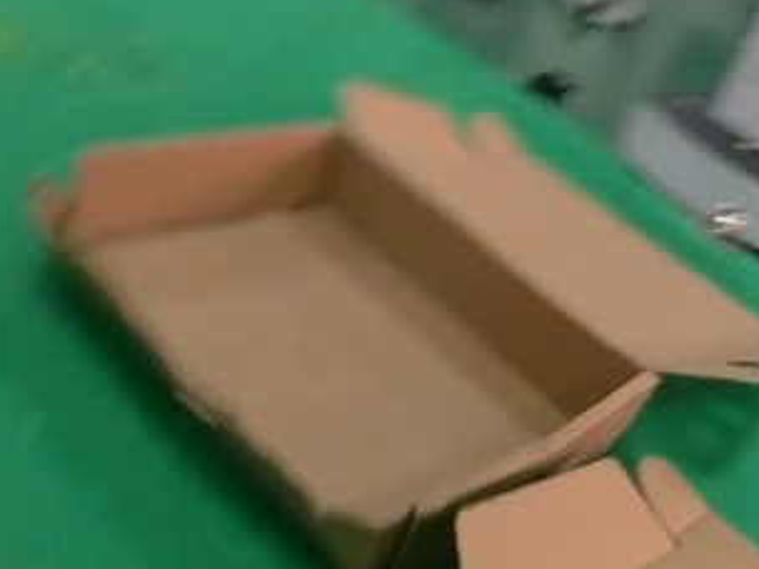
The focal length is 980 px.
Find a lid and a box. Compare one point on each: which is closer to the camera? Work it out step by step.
Lid: at (602, 270), depth ≈ 61.8 cm
Box: at (418, 330), depth ≈ 54.3 cm
Depths: 54.3 < 61.8
Closer: box
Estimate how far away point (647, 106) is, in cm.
259.1
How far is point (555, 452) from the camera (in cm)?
41.6
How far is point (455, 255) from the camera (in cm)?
55.7
